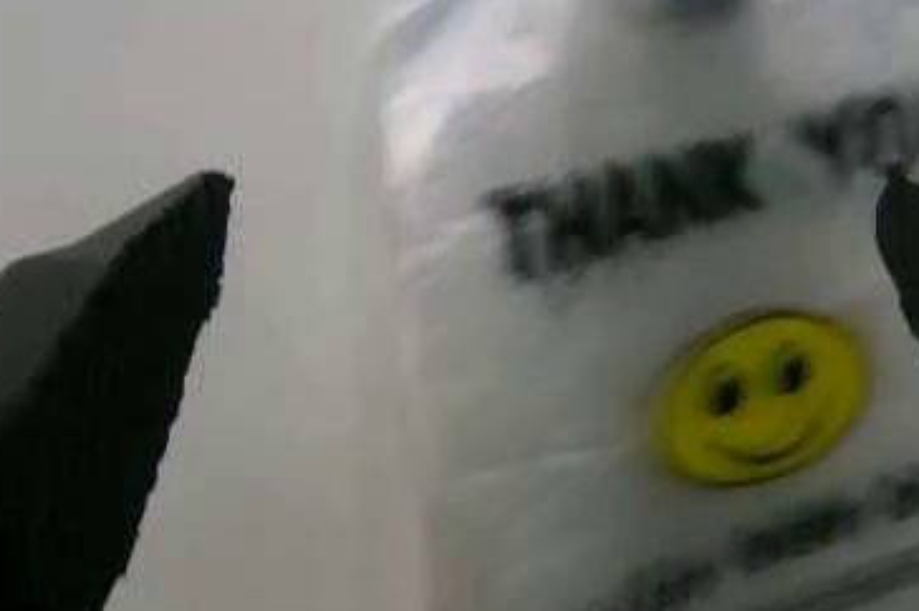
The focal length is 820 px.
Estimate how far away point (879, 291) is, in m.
0.41
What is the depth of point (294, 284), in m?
0.38
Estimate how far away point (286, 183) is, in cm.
37.4
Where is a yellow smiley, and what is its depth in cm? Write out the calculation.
Pixel: (766, 395)
Edges: (654, 440), (862, 357)
Size in the image = √((862 - 654)² + (440 - 357)²) = 224 px
Real size ≈ 11.2 cm
Distance = focal length × real size / size in the image = 820 × 11.2 / 224 = 41.0 cm
